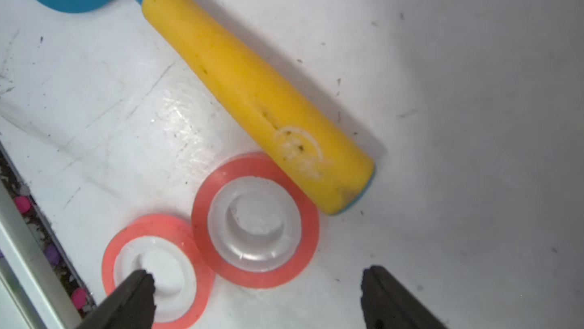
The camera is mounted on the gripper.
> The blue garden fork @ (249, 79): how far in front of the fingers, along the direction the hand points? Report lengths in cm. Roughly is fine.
approximately 3 cm
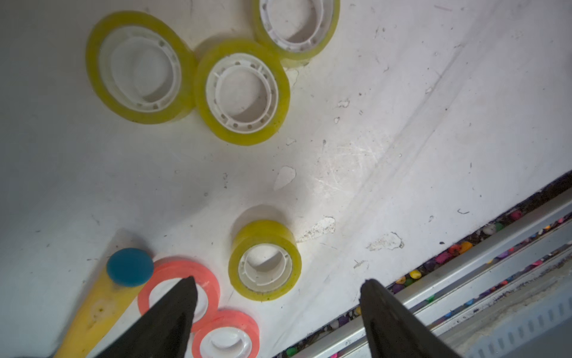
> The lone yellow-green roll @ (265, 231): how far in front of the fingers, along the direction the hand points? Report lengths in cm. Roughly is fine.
approximately 4 cm
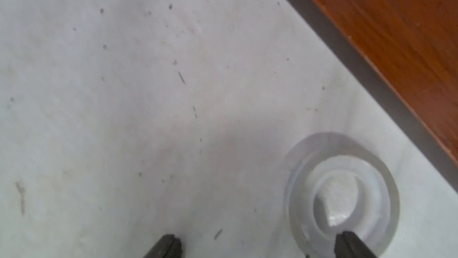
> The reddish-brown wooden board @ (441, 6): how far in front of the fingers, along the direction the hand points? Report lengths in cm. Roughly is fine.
approximately 4 cm
